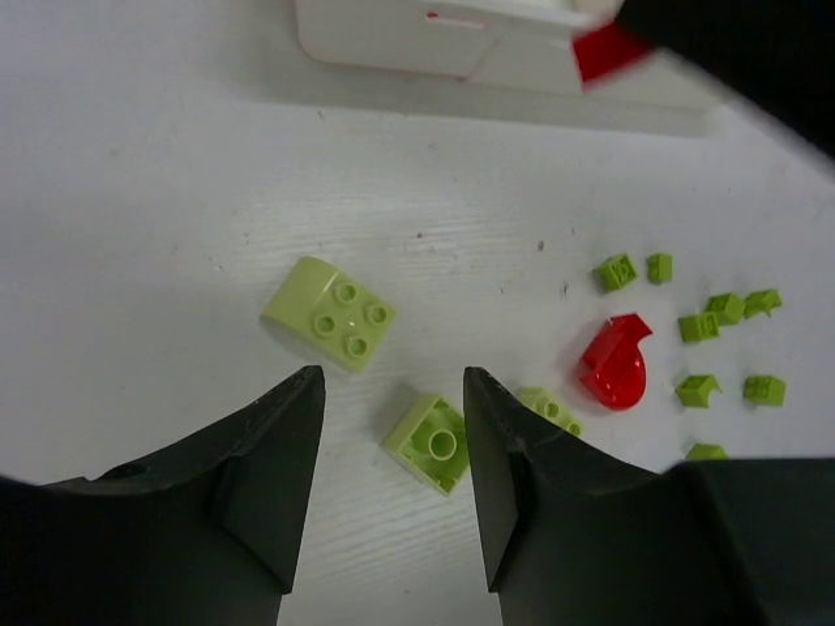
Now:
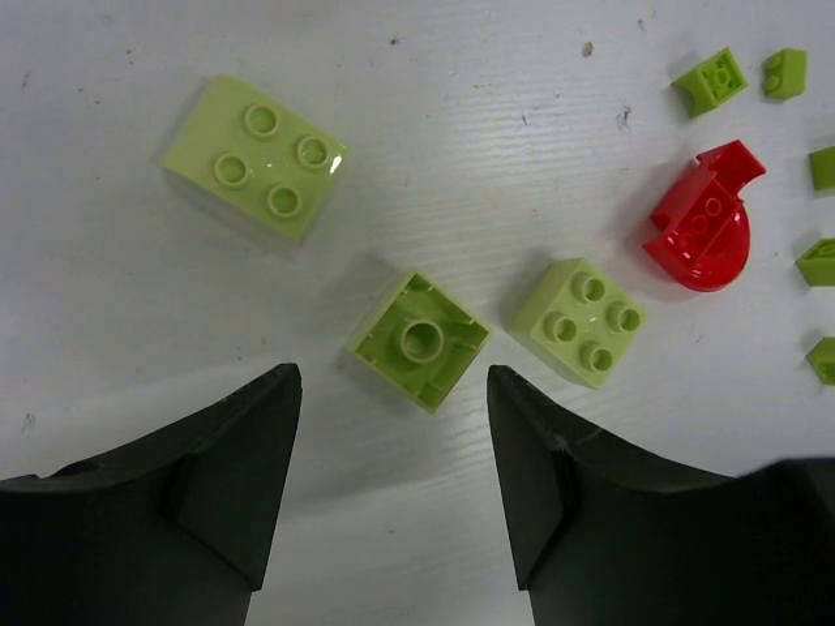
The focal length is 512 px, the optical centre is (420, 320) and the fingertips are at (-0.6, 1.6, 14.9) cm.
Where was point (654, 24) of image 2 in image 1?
[580, 231]
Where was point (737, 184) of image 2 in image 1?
[636, 340]
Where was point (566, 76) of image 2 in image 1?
[528, 262]
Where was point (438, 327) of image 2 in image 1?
[453, 435]
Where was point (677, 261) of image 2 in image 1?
[602, 390]
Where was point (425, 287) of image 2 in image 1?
[445, 407]
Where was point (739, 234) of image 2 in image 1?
[639, 372]
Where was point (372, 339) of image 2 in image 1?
[410, 443]
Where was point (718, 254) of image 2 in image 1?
[627, 386]
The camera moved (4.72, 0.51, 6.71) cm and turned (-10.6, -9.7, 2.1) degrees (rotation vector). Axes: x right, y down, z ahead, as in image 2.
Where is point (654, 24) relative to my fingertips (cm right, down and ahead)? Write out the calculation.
Match in image 1: (580, 231)
Lens distortion: small
Without the rotation = (580, 231) rotated by (10.6, 9.7, -2.1) degrees = (688, 110)
Shift in y = 110 − 24 = 86 px
Pixels from centre = 110 − 320 = -210 px
Depth = (focal length × move down − pixels from centre × move ahead) ÷ shift = (512 × 0.51 − (-210) × 6.71) ÷ 86 = (261.12 − (-1409.1)) ÷ 86 = 1670.22 ÷ 86 = 19.4 cm
Right of the camera ≈ 9.0 cm
Down from the camera ≈ -11.4 cm
From the fingertips = (right, down, depth) − fingertips = (9.0, -11.4, 19.4) − (-0.6, 1.6, 14.9) = (9.6, -13.0, 4.5) cm
Between the fingers? no
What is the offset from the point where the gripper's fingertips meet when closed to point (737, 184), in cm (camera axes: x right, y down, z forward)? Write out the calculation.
Match in image 1: (636, 340)
Lens distortion: small
Without the rotation = (636, 340) rotated by (10.6, 9.7, -2.1) degrees = (750, 231)
Shift in y = 231 − 184 = 47 px
Pixels from centre = 231 − 320 = -89 px
Depth = (focal length × move down − pixels from centre × move ahead) ÷ shift = (512 × 0.51 − (-89) × 6.71) ÷ 47 = (261.12 − (-597.19)) ÷ 47 = 858.31 ÷ 47 = 18.3 cm
Right of the camera ≈ 11.5 cm
Down from the camera ≈ -4.9 cm
From the fingertips = (right, down, depth) − fingertips = (11.5, -4.9, 18.3) − (-0.6, 1.6, 14.9) = (12.1, -6.5, 3.4) cm
Between the fingers? no
